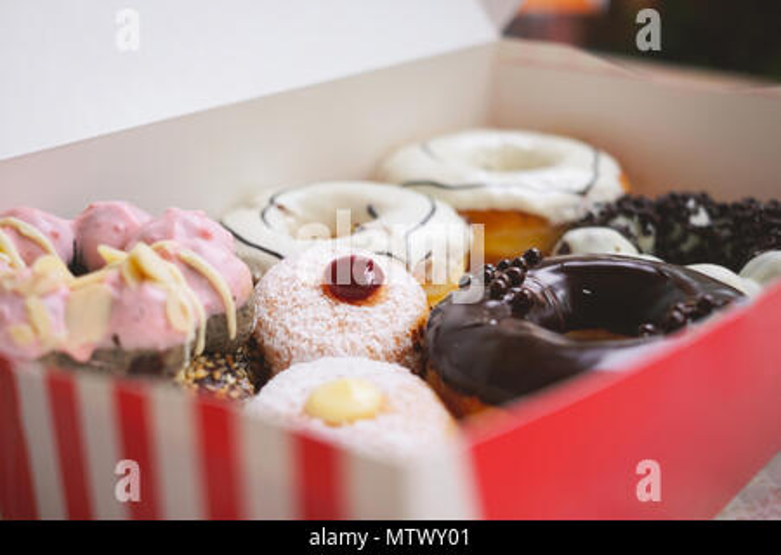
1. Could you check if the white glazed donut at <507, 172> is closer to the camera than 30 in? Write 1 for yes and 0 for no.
1
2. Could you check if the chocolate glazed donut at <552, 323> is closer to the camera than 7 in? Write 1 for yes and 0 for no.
0
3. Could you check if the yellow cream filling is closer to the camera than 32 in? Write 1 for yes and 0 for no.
1
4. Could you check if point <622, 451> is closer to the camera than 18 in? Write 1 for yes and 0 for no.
1
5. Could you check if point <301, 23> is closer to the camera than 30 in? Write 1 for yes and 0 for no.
1
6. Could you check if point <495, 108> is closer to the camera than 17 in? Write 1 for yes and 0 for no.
0
